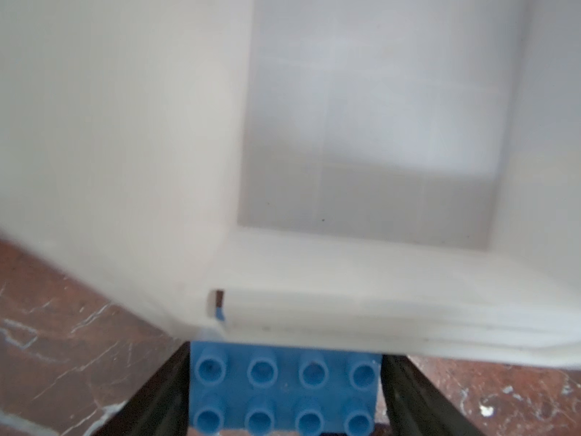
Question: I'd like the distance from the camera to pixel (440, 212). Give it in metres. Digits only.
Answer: 0.095

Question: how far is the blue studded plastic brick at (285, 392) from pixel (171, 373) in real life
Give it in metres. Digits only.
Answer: 0.036

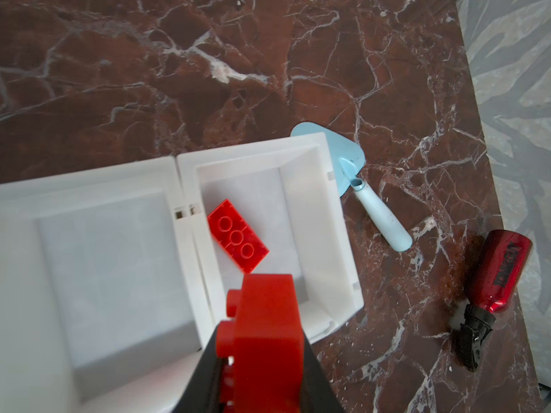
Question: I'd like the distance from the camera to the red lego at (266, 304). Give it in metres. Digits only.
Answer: 0.073

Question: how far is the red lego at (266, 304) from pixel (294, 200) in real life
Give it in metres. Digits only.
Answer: 0.177

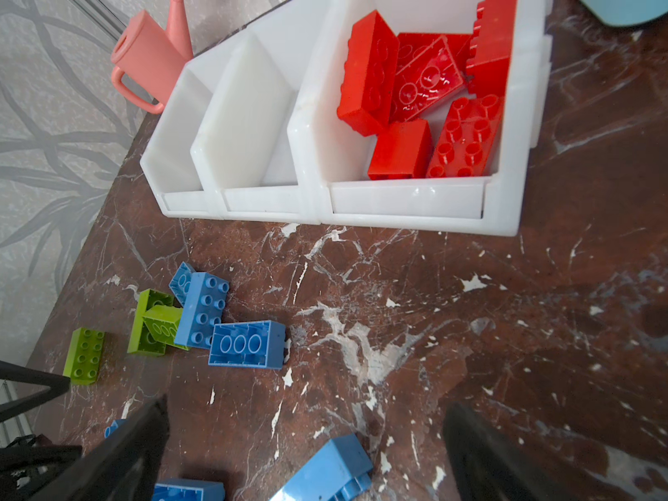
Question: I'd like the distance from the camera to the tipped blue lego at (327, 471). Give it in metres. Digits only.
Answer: 0.149

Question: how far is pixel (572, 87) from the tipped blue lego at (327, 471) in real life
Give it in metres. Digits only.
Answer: 0.257

